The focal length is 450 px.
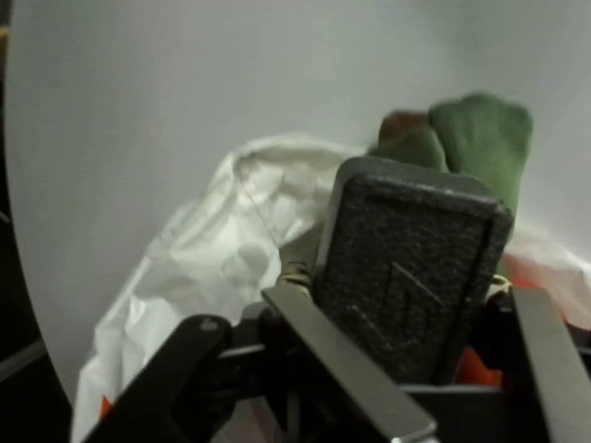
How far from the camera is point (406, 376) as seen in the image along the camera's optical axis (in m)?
0.141

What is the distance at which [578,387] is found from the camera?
0.086m

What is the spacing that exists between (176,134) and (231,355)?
269mm

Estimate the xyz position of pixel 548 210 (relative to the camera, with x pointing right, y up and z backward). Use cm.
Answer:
(15.6, 0.7, -27.7)

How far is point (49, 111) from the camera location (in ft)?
1.258

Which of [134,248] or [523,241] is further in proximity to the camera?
[134,248]

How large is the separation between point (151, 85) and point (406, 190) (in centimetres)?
27.8

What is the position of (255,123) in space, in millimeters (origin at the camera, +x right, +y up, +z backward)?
(-28, 70, -324)

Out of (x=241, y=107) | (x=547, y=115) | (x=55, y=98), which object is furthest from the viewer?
(x=55, y=98)

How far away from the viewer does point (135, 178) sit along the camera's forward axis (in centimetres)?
37.1

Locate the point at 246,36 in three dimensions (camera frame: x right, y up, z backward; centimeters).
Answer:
(-3.4, 12.7, -31.0)

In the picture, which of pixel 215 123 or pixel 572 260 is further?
pixel 215 123

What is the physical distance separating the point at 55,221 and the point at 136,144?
123 millimetres

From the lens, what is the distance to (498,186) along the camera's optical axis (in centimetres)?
22.1

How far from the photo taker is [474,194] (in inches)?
4.88

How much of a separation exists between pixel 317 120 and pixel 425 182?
19.4cm

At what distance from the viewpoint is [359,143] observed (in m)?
0.304

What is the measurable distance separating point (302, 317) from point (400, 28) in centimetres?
22.6

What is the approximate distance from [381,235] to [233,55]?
23.6cm

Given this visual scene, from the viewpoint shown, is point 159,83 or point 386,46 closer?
point 386,46

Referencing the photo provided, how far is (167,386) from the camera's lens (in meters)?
0.089

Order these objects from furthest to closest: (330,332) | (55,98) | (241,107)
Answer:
(55,98) > (241,107) > (330,332)

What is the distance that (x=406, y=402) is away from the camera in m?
0.078
